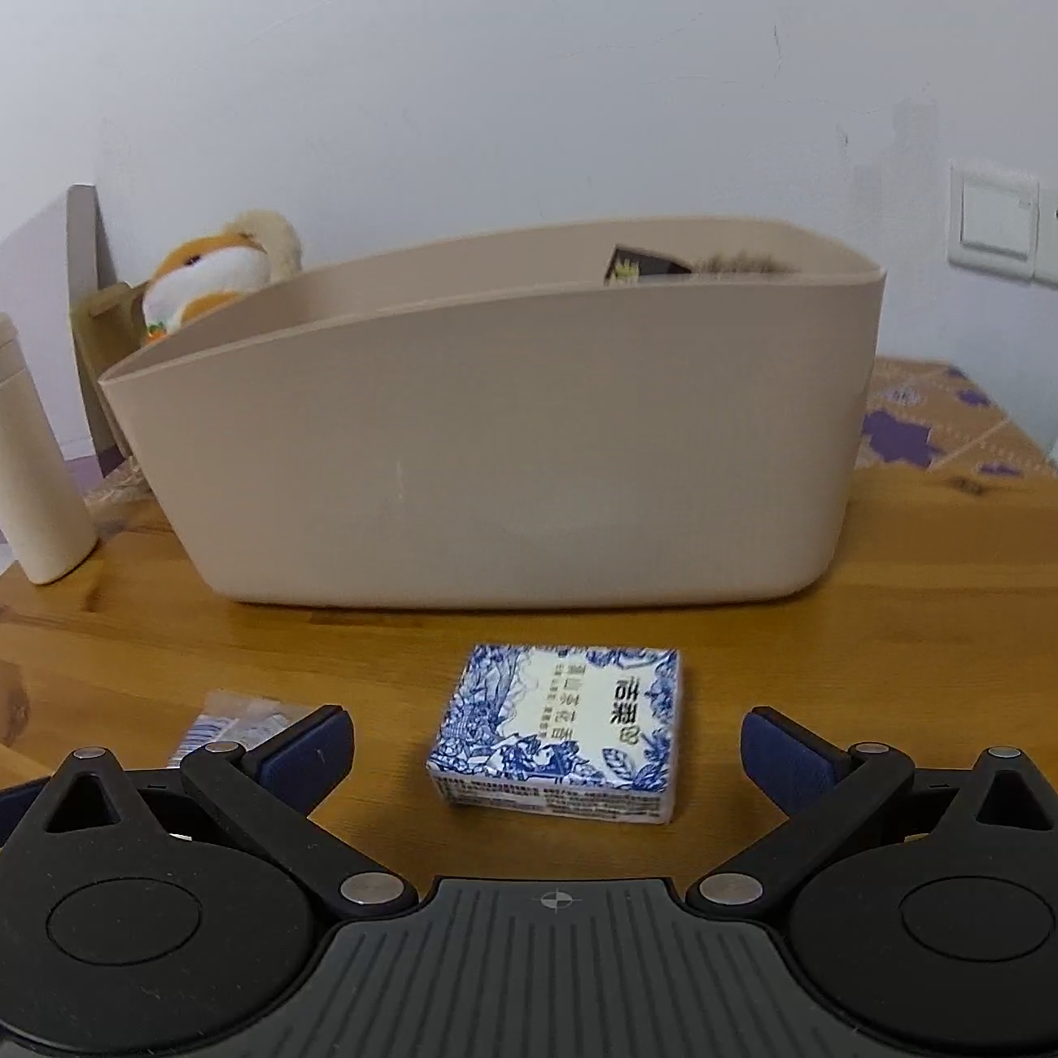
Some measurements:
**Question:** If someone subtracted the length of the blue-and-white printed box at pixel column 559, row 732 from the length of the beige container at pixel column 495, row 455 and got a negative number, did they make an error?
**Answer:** yes

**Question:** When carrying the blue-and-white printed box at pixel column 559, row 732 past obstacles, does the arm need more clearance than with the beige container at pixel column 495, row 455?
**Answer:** no

